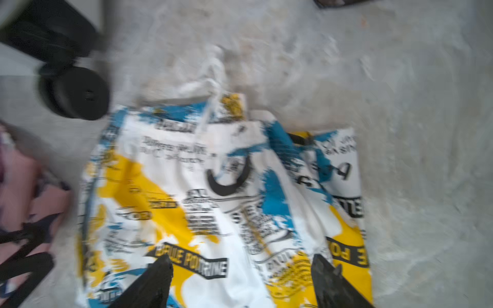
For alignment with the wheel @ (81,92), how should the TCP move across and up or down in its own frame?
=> Left: 0.183 meters; up: 0.068 meters
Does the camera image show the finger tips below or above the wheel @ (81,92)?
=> Below
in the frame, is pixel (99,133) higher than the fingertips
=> Yes
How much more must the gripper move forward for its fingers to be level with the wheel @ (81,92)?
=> Around 0.161 meters
